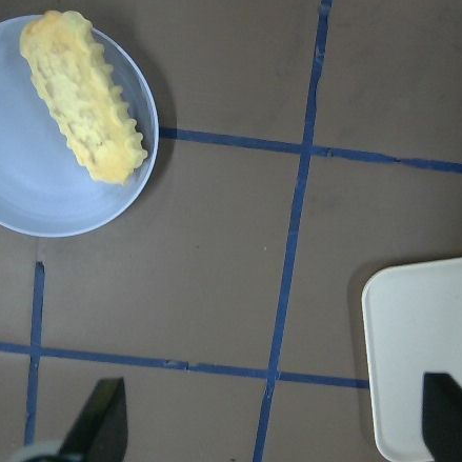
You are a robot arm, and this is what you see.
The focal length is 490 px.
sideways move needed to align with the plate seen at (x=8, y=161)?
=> Just about 0.227 m to the left.
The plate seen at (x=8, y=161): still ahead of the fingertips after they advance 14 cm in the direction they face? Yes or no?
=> Yes.
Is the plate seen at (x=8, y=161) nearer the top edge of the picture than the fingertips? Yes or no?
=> Yes.
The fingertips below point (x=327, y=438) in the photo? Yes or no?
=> No.
